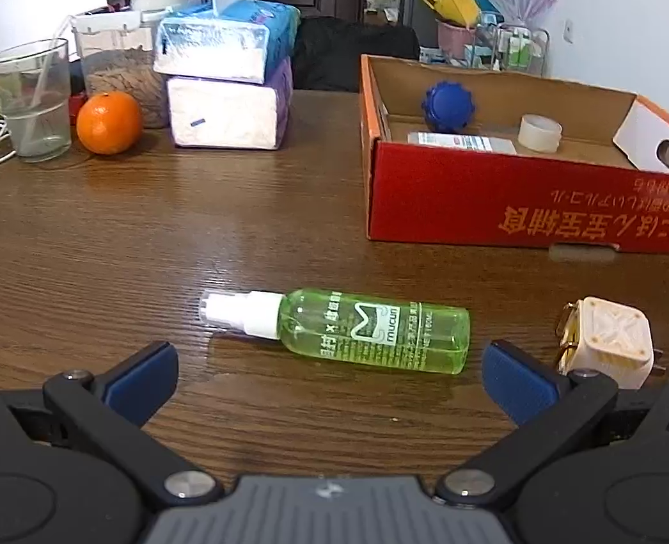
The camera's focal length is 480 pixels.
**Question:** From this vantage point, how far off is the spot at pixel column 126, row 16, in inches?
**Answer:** about 14.5 inches

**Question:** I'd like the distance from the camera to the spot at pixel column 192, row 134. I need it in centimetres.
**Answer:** about 40.4 centimetres

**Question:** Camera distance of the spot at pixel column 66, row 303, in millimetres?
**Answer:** about 249 millimetres

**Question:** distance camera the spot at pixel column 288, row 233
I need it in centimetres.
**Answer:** about 31.6 centimetres

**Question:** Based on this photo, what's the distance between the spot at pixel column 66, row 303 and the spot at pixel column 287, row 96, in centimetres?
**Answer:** about 31.3 centimetres

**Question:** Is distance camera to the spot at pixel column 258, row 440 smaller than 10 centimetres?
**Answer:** no

